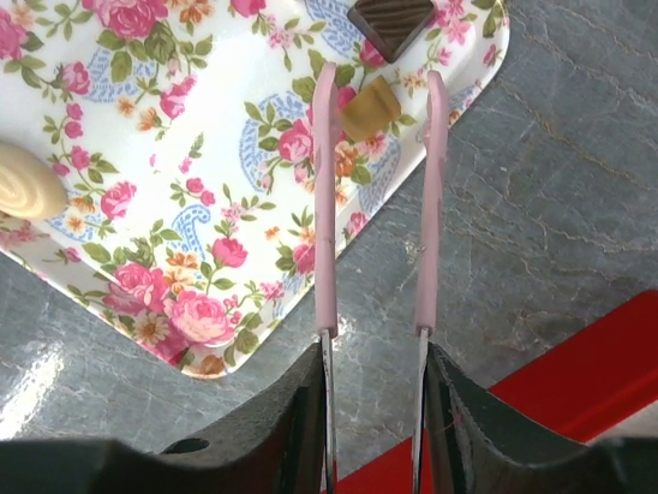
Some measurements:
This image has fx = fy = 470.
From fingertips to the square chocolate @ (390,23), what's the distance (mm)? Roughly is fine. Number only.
126
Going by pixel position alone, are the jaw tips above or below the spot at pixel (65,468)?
above
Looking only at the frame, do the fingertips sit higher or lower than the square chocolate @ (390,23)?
lower
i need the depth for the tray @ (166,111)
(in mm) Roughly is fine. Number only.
197
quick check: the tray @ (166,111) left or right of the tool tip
left
